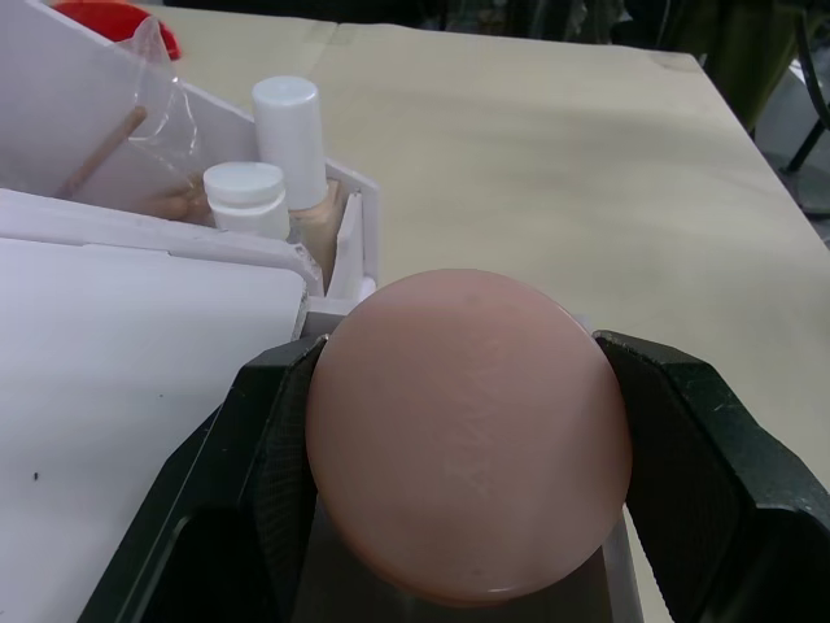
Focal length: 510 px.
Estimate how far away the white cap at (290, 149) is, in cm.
18.4
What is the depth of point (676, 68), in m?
0.575
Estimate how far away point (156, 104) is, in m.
0.203
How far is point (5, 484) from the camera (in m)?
0.079
